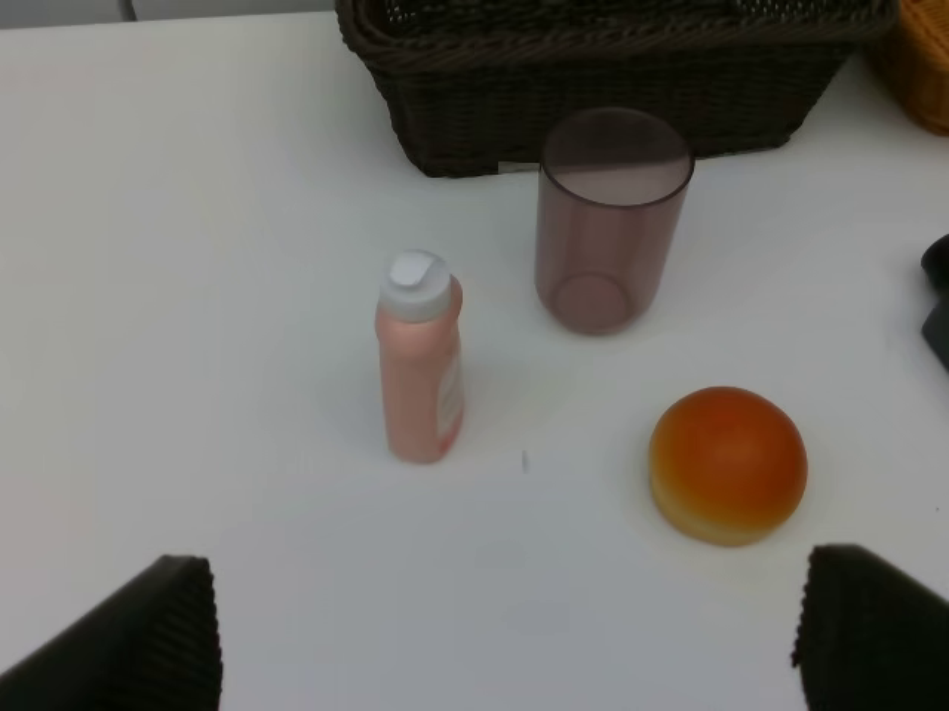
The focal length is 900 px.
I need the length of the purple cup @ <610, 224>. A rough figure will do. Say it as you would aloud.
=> eleven centimetres
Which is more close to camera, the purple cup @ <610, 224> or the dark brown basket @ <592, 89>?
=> the purple cup
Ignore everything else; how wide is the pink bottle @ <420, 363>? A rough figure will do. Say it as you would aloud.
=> three centimetres
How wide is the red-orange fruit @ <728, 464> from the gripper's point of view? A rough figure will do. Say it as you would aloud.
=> seven centimetres
